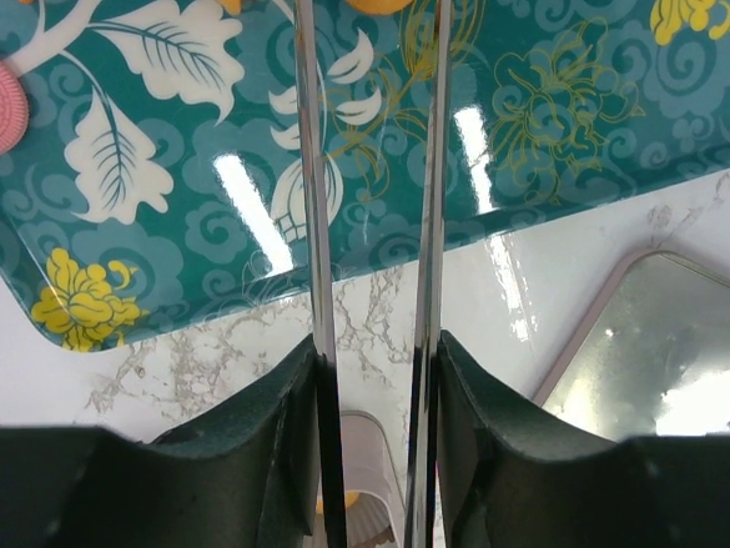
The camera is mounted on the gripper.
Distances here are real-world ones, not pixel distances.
**Question:** What distance separates pixel (99, 3) from pixel (413, 120)?
**Answer:** 13.4 centimeters.

**Question:** I need to know which of pixel (399, 472) and pixel (413, 120) is farther from the camera.
**Answer:** Pixel (399, 472).

**Question:** What's the camera's distance to pixel (696, 180)?
**Answer:** 23.7 centimeters.

**Question:** How far is pixel (311, 250) to pixel (197, 164)?
**Answer:** 6.3 centimeters.

**Question:** Tell me the distance from the camera to pixel (311, 250).
**Answer:** 23.4 centimeters.

**Question:** dist pixel (399, 472) to pixel (696, 180)?
**Answer:** 22.9 centimeters.

